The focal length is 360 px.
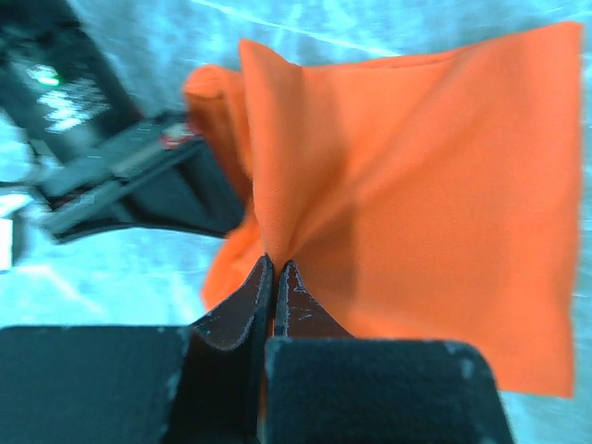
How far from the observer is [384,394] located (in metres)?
0.030

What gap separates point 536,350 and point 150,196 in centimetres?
24.2

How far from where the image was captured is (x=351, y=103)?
0.225 m

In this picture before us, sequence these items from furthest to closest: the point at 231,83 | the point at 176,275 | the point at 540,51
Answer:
1. the point at 176,275
2. the point at 231,83
3. the point at 540,51

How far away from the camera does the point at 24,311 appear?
32.8 cm

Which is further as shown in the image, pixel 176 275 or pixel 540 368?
pixel 176 275

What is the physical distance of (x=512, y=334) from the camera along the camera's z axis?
0.691 ft

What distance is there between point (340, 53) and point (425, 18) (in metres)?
0.056

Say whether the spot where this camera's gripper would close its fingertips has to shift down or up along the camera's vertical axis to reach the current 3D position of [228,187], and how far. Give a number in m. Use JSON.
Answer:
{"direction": "up", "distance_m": 0.041}

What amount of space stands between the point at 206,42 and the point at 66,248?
0.210 m

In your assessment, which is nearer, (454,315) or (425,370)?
(425,370)

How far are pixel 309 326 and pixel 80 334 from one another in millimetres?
55

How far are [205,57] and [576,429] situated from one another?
35.2cm

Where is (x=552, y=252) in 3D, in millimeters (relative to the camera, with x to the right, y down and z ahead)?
(149, 17, 206)

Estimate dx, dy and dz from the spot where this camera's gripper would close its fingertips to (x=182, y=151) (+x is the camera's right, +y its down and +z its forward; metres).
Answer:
(-0.055, -0.057, 0.047)

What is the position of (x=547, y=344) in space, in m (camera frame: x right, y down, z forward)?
(0.146, 0.069, 0.207)

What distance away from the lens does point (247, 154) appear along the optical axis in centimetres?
24.7

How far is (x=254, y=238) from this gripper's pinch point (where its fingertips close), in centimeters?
9.7

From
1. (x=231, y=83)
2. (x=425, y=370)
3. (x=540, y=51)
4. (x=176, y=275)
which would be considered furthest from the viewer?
(x=176, y=275)

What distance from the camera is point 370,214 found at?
8.65 inches

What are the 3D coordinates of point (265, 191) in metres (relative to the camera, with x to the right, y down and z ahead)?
(-0.014, -0.015, 0.167)

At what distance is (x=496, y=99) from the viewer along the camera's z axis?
8.20 inches

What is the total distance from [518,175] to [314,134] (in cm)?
12.2

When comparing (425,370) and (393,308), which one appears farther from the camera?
(393,308)

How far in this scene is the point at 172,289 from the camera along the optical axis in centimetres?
28.8

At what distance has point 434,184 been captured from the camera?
218mm

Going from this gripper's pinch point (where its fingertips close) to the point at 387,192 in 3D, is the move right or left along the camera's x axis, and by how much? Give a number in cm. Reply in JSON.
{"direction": "right", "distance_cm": 6.2}
